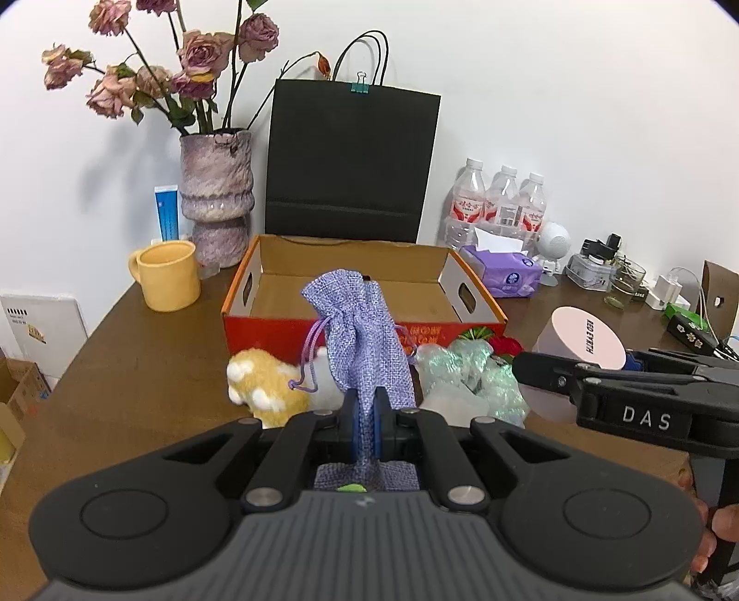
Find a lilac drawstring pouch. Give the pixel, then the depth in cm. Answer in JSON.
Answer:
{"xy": [358, 337], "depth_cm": 17.8}

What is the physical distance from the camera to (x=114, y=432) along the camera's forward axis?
26.6 cm

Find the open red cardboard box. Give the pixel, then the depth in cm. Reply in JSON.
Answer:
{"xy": [473, 296], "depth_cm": 48.7}

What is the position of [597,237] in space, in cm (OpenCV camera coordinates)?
(58.6, -18.8, 72.1)

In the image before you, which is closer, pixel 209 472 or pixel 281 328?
pixel 209 472

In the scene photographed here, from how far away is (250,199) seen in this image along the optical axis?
1.808ft

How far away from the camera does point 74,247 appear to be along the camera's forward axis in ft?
2.023

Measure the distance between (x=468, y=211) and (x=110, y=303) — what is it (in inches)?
34.46

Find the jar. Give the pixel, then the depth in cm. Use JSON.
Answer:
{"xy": [584, 340], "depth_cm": 16.5}

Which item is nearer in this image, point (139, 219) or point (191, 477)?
point (191, 477)

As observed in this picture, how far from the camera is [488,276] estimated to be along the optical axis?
0.565 meters

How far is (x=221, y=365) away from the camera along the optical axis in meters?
0.377

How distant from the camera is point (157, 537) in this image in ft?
0.133

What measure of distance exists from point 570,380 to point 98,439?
399 mm

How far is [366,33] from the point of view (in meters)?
0.465

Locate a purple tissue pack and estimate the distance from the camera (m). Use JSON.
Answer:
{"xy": [503, 273], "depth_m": 0.569}

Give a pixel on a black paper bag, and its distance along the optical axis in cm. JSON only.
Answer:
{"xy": [350, 162], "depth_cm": 49.5}

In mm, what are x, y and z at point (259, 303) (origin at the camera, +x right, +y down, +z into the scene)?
(-158, -12, 493)

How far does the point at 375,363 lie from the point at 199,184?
47.2 cm

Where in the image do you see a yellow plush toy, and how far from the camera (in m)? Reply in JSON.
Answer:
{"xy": [265, 386], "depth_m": 0.286}

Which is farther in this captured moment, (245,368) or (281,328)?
(281,328)

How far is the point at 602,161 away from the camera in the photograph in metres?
0.612

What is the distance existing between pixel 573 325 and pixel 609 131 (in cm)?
73.2
